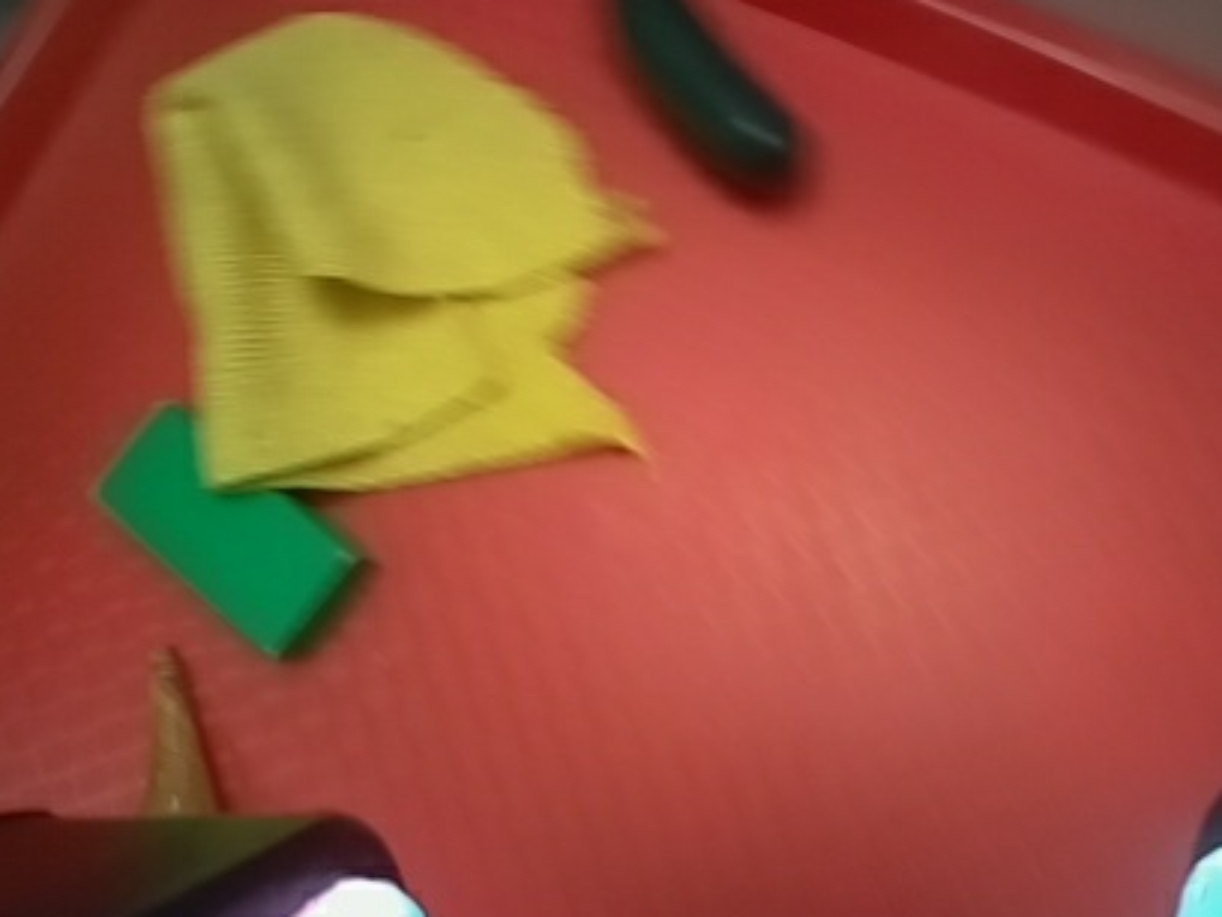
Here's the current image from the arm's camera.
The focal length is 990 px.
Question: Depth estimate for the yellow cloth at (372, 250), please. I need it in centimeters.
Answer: Around 23.2 cm.

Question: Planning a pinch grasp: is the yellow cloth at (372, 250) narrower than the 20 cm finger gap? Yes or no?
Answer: yes

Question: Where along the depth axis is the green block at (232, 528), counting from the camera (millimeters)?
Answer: Roughly 223 mm.

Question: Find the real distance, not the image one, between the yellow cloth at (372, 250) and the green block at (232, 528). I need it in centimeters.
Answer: 7.3 cm

